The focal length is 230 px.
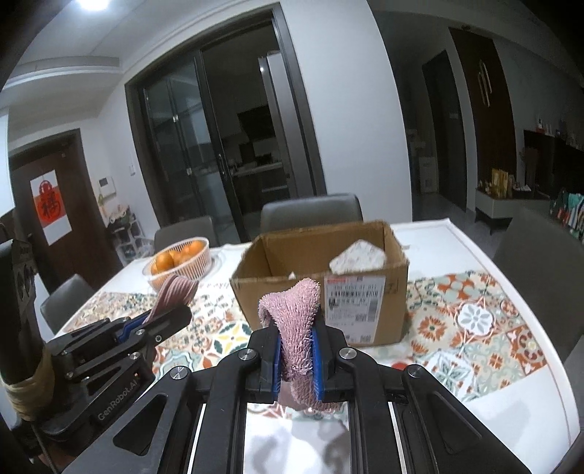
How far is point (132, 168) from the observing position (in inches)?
63.98

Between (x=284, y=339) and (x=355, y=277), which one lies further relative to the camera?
(x=355, y=277)

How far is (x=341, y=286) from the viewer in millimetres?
264

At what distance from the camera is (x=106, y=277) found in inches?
64.22

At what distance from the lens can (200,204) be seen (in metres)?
1.827

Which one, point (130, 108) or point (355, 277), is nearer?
point (355, 277)

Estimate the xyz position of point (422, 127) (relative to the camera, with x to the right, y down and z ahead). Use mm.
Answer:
(1986, -1937, 2714)

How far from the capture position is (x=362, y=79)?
1.062 m

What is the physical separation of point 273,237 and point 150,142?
6.585 feet

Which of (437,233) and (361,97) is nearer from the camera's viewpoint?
(437,233)

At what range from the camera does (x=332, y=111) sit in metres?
1.210

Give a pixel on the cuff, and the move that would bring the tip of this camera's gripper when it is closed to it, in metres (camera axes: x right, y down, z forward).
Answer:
(175,292), offset (-0.091, -0.006, 0.021)

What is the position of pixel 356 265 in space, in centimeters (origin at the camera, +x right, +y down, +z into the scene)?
(9.4, 2.1, 33.9)

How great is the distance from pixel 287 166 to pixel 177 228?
41.51 inches

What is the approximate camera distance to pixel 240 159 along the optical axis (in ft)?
11.631

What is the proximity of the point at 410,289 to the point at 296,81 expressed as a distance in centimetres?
140.9

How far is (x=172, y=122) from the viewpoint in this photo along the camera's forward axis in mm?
1488

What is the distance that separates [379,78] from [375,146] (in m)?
0.478
